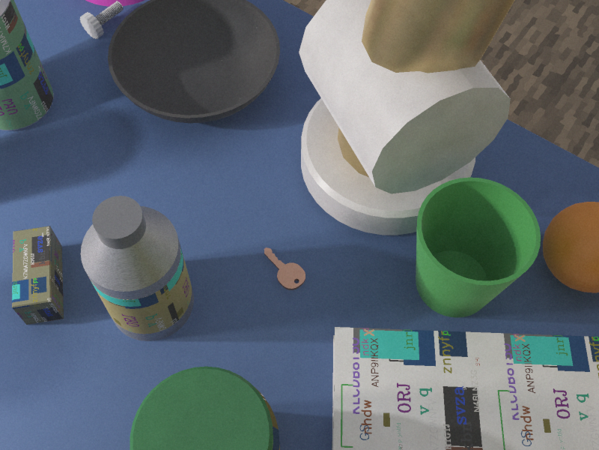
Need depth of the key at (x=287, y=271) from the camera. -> 552 millimeters
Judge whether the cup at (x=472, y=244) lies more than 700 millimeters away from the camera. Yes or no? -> no
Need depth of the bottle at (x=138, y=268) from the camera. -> 445 millimeters
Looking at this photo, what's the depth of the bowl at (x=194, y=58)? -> 657 millimeters
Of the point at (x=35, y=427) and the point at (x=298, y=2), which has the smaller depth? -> the point at (x=35, y=427)
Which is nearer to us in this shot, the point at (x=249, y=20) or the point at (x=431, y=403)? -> the point at (x=431, y=403)
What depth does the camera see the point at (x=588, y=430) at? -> 481 millimeters
